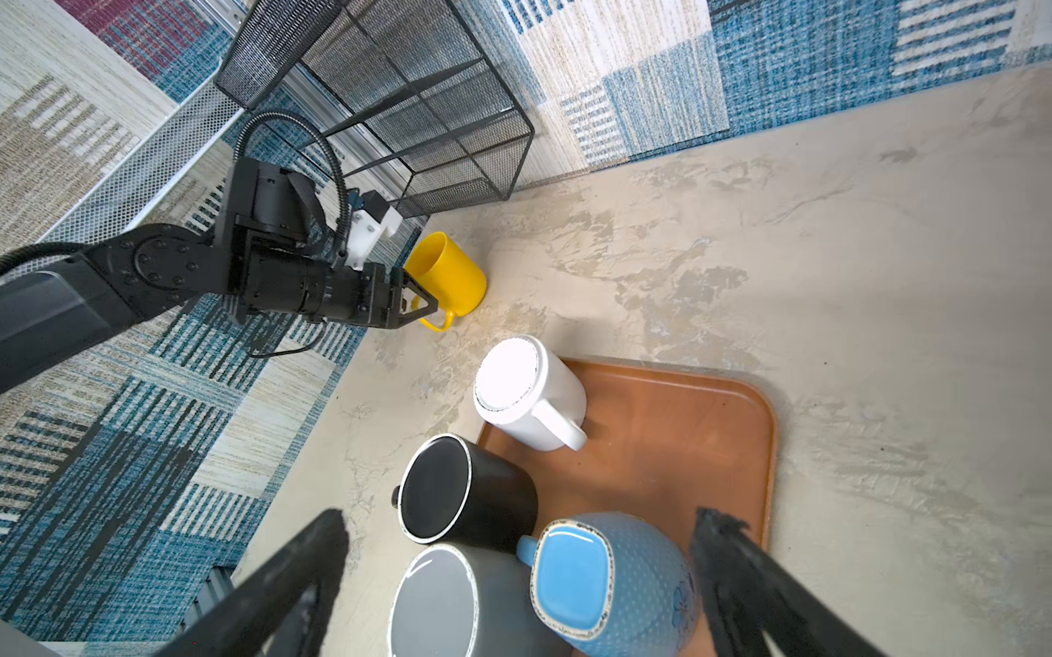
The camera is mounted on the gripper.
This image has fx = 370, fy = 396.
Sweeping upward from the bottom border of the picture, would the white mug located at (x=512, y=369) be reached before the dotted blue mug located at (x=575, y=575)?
no
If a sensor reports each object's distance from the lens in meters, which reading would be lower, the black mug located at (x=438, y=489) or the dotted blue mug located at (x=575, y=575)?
the dotted blue mug
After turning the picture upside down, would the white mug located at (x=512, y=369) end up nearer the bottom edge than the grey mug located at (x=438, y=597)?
yes
